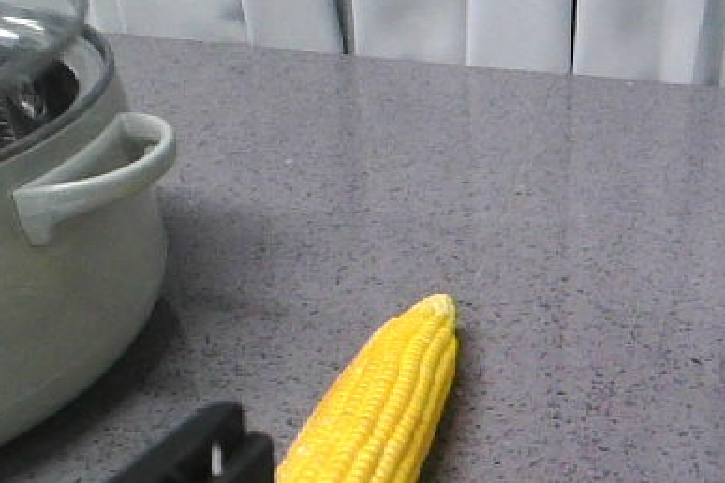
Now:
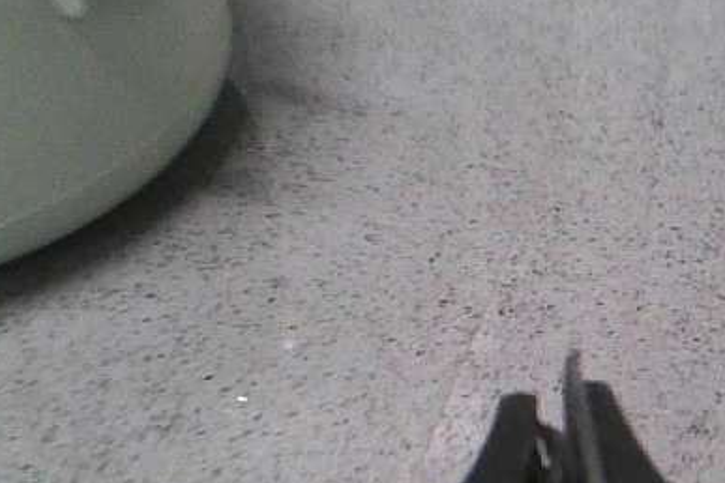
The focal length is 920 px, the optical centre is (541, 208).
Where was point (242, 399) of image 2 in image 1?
out of view
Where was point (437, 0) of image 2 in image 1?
[349, 215]
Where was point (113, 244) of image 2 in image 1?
[55, 446]
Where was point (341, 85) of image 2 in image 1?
[264, 291]
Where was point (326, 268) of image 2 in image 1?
hidden
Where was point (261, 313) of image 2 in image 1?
out of view
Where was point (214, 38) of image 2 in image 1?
[152, 257]
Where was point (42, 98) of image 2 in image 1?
[5, 314]
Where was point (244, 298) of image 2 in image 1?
out of view
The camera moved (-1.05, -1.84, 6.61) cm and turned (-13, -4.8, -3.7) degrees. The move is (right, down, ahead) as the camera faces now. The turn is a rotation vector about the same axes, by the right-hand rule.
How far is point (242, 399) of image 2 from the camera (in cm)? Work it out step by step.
In image 1: out of view, so can't triangulate
Depth ≈ 31.0 cm
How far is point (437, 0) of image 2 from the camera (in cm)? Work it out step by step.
In image 1: (349, 215)
Lens distortion: small
Corrected for the turn = (349, 215) rotated by (13, 4.8, 3.7) degrees = (431, -6)
Shift in x = 431 - 437 = -6 px, too small to triangulate
Depth ≈ 50.0 cm
